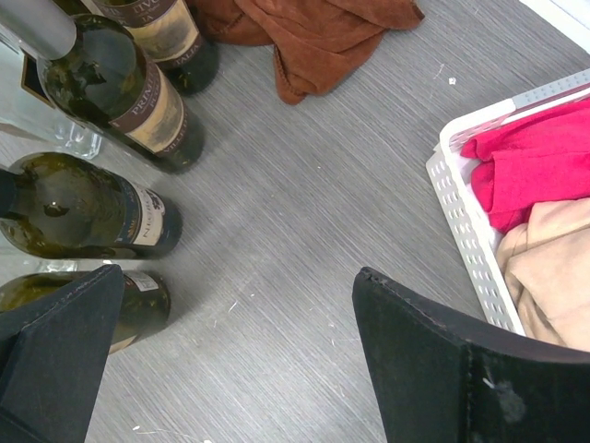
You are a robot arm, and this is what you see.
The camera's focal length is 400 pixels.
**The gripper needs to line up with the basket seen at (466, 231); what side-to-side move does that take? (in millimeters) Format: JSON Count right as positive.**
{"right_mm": 204}

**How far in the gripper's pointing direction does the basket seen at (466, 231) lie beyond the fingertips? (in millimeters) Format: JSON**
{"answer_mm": 141}

